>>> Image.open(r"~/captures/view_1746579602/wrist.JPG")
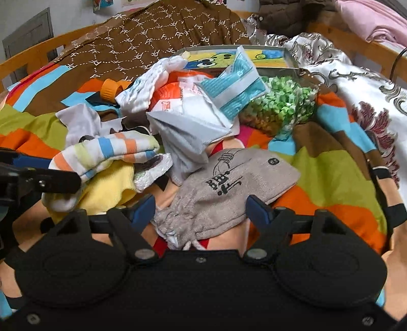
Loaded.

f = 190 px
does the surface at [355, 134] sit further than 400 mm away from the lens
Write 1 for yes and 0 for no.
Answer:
0
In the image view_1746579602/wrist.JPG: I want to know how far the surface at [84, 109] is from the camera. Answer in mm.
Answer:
230 mm
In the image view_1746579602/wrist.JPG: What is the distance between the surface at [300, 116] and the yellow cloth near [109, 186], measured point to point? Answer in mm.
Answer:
318 mm
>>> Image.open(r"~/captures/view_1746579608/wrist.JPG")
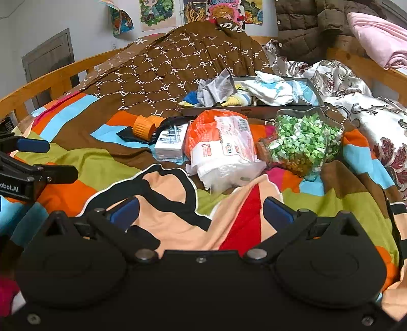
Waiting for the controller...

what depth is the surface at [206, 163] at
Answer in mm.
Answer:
283 mm
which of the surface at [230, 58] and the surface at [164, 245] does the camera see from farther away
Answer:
the surface at [230, 58]
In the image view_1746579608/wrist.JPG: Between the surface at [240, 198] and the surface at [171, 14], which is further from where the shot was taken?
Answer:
the surface at [171, 14]
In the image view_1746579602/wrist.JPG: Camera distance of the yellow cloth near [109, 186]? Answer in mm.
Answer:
168 mm
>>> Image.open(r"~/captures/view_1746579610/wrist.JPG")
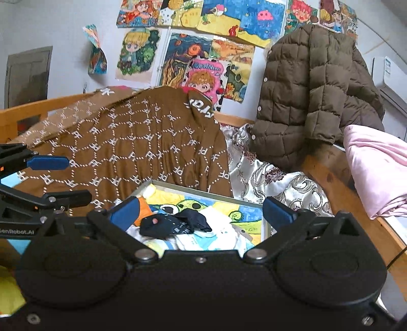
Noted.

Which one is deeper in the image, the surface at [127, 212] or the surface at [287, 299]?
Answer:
the surface at [127, 212]
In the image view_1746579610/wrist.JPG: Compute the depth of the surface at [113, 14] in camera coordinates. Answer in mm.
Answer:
897 mm
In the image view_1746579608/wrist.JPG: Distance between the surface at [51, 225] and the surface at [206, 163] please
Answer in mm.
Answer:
231 mm
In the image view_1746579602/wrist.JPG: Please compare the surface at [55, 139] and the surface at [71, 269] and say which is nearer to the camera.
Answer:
the surface at [71, 269]
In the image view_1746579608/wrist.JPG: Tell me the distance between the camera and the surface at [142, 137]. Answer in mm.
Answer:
372 mm
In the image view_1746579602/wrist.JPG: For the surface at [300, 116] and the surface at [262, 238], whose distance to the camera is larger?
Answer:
the surface at [300, 116]
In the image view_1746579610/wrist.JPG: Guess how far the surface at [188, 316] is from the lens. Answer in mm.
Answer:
37 mm
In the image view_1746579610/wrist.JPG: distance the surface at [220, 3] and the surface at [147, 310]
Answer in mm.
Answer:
1416 mm
